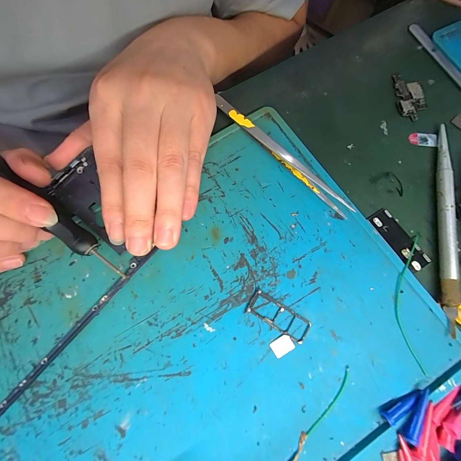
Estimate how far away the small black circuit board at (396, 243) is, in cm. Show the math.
Opposite edges: (375, 212), (423, 268)
Actual size parallel to the image plane ≈ 4.8 cm
Size in pixels = √((423 − 375)² + (268 − 212)²) = 74 px
Focal length ≈ 230 px
Depth = focal length × actual size / size in pixels = 230 × 4.8 / 74 = 14.9 cm
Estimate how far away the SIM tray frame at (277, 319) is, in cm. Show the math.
Opposite edges: (250, 298), (307, 334)
Actual size parallel to the image plane ≈ 4.1 cm
Size in pixels = √((307 − 250)² + (334 − 298)²) = 67 px
Depth = focal length × actual size / size in pixels = 230 × 4.1 / 67 = 14.1 cm
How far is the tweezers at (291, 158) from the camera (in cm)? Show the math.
Opposite edges: (216, 93), (352, 211)
Actual size parallel to the image plane ≈ 13.1 cm
Size in pixels = √((352 − 216)² + (211 − 93)²) = 180 px
Depth = focal length × actual size / size in pixels = 230 × 13.1 / 180 = 16.7 cm
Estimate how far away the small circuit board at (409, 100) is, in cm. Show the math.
Opposite edges: (400, 75), (407, 117)
Actual size parallel to the image plane ≈ 3.3 cm
Size in pixels = √((407 − 400)² + (117 − 75)²) = 43 px
Depth = focal length × actual size / size in pixels = 230 × 3.3 / 43 = 17.7 cm
